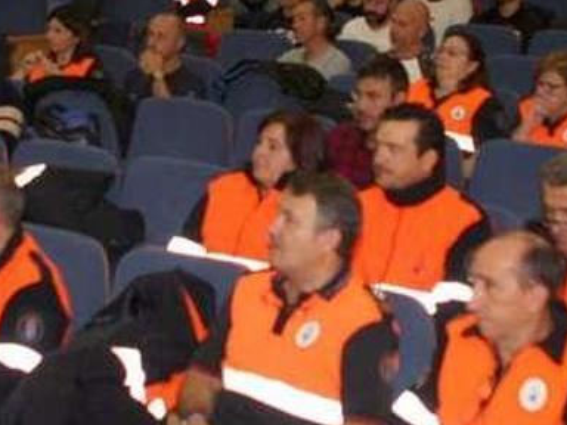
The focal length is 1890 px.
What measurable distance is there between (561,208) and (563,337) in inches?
34.1

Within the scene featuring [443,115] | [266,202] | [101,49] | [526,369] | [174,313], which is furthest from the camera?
[101,49]

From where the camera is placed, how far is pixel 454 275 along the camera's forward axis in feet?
16.4

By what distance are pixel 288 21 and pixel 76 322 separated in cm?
635

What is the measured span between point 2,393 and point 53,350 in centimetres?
16

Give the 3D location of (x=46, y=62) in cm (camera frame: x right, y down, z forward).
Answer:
(-101, -64, 812)

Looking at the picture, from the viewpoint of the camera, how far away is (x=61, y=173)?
5823 mm

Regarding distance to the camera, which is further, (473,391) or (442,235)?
(442,235)

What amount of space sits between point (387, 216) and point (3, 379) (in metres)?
1.30

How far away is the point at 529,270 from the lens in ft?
12.0

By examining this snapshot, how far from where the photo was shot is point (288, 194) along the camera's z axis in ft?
13.5

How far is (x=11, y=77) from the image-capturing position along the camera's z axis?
8.78 m

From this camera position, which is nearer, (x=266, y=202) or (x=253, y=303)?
(x=253, y=303)

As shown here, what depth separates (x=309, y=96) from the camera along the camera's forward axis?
7527mm

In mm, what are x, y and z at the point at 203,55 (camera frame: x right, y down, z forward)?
(-427, -837, 10091)

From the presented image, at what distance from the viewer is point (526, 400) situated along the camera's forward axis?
12.1ft

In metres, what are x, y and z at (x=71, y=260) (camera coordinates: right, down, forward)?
(-0.54, 0.12, 4.87)

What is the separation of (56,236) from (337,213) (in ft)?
3.55

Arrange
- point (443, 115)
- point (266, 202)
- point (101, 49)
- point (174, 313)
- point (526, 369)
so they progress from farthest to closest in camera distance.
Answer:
point (101, 49)
point (443, 115)
point (266, 202)
point (174, 313)
point (526, 369)

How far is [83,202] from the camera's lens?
18.9 feet

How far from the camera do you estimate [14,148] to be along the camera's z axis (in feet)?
22.0

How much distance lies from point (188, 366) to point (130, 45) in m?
6.29

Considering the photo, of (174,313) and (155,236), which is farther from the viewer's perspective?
(155,236)
